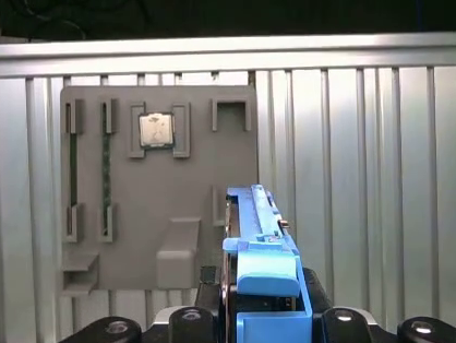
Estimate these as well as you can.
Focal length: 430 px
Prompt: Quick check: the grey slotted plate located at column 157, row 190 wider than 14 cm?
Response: Yes.

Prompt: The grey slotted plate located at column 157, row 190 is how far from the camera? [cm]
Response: About 45.9 cm.

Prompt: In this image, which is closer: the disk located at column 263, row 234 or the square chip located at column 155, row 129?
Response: The disk.

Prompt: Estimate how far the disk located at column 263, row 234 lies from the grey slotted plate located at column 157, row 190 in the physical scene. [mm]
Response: About 317 mm.

